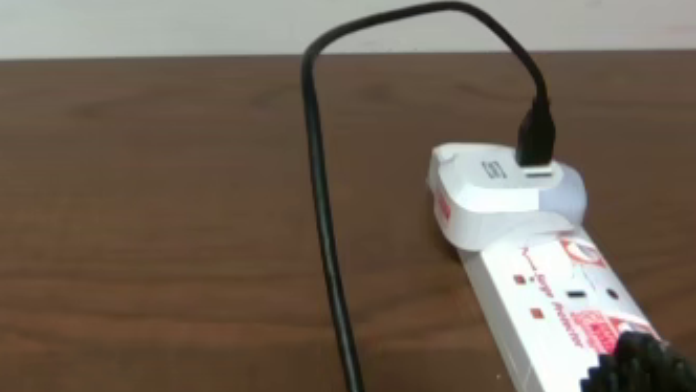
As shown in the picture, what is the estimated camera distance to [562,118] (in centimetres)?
52.3

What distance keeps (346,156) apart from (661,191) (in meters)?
0.192

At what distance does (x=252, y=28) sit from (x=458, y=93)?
188 mm

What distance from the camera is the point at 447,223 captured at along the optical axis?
36.2 cm

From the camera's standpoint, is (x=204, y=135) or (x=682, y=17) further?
(x=682, y=17)

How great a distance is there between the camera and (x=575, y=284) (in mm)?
334

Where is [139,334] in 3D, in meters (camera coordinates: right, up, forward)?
(-0.101, -0.067, 0.321)

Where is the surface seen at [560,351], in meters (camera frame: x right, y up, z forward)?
(0.086, -0.064, 0.302)

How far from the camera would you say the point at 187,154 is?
1.503 ft

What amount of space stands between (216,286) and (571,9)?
0.435 m

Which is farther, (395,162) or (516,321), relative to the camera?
(395,162)

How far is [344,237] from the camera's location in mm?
392

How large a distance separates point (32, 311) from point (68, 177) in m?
0.125

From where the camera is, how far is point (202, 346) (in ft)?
1.042

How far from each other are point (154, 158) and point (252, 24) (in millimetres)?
197

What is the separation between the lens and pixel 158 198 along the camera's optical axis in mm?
414

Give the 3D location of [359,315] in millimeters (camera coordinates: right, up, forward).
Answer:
(4, -58, 342)

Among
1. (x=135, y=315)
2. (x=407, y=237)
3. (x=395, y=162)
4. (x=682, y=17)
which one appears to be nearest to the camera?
(x=135, y=315)

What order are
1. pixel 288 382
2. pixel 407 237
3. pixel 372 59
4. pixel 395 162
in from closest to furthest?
pixel 288 382 → pixel 407 237 → pixel 395 162 → pixel 372 59

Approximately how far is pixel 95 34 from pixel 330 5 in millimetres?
211

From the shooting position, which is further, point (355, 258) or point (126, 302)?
point (355, 258)

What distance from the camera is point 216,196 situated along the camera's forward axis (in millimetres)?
419

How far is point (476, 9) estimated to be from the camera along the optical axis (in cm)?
61.1
